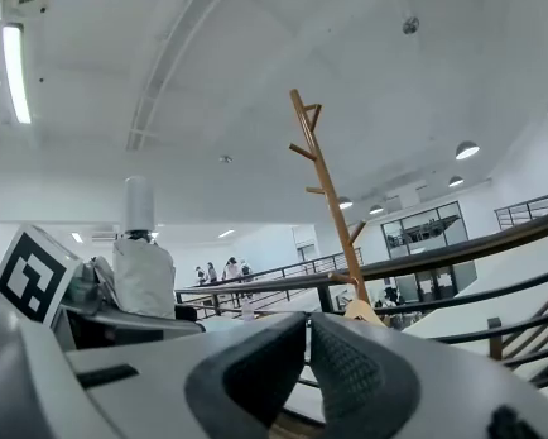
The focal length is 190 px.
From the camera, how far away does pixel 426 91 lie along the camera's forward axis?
2.632 m

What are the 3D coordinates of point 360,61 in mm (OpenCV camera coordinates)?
(1243, -2473, 2251)

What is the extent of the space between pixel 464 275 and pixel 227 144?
8829 millimetres

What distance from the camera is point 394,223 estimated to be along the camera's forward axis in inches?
258.65

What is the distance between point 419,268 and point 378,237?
6944 millimetres

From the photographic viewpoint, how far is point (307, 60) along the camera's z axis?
2261 millimetres

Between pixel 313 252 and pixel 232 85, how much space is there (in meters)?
5.239

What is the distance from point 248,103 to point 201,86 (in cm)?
80.7

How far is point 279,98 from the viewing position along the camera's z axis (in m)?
2.933

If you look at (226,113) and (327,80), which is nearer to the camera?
(327,80)

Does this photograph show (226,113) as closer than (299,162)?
Yes

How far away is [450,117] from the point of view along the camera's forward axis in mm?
3137

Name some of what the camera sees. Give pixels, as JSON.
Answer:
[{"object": "rack", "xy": [331, 200]}]

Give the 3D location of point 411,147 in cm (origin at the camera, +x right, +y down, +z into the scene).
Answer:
(383.4, -209.7, 437.8)

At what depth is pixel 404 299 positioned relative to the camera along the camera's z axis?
640.7 centimetres

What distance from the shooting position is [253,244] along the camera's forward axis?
6.542m

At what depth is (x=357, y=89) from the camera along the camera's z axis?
278.7cm

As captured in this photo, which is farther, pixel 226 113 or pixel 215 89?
pixel 226 113
